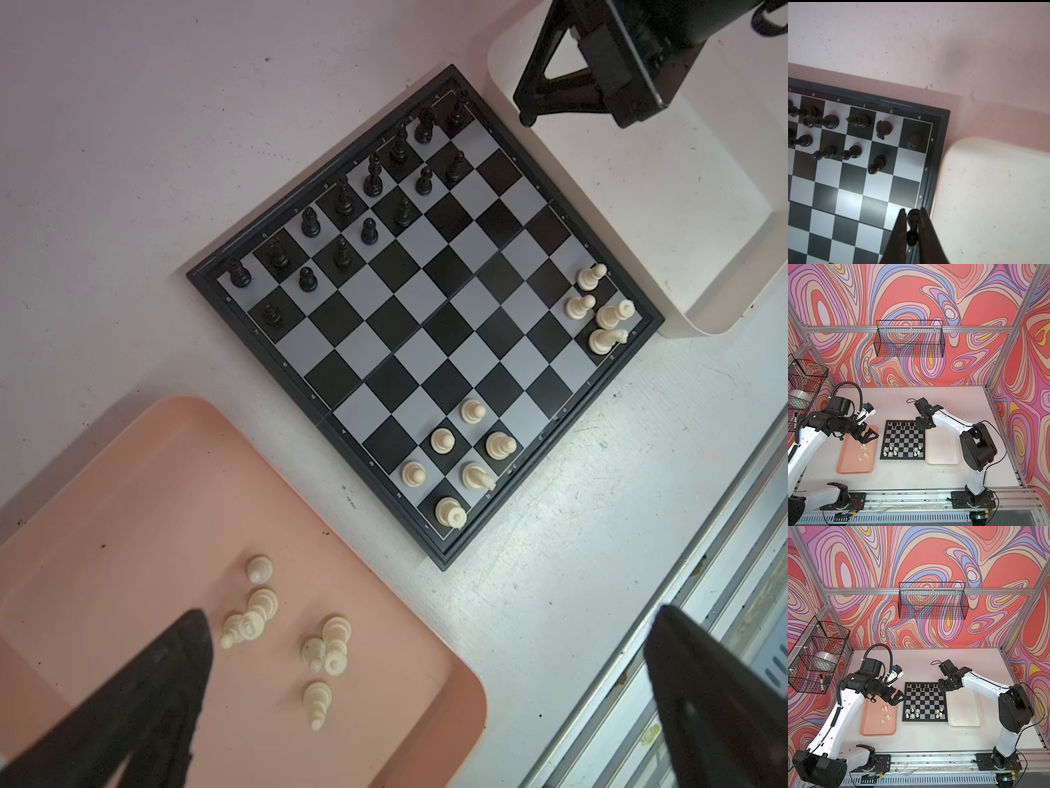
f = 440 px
Is the target, the tray at pixel (65, 615), left or right of where the fingers are? left
